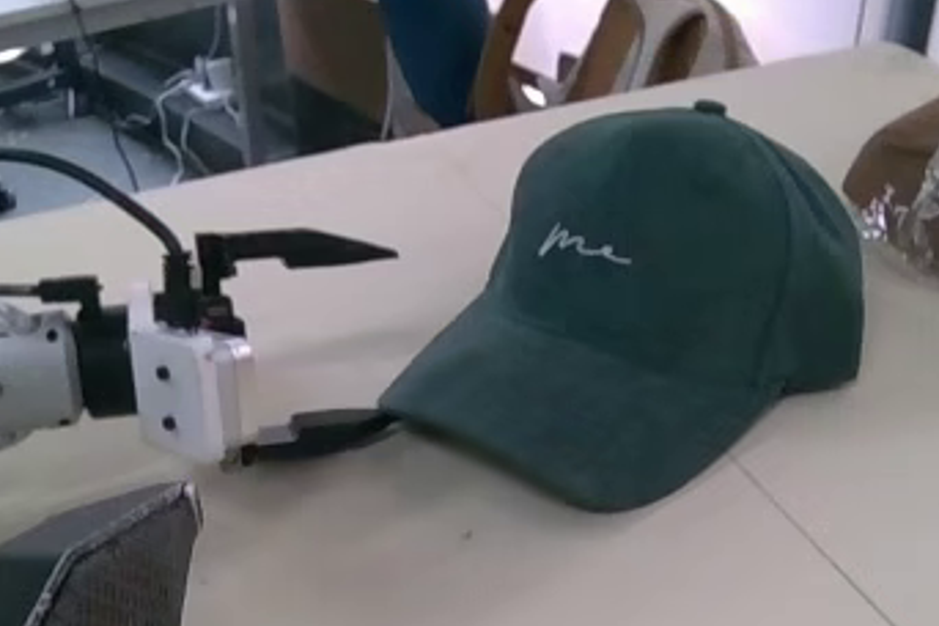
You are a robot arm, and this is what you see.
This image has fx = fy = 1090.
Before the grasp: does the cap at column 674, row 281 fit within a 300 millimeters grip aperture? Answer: Yes.
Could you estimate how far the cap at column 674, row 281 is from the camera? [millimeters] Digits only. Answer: 481
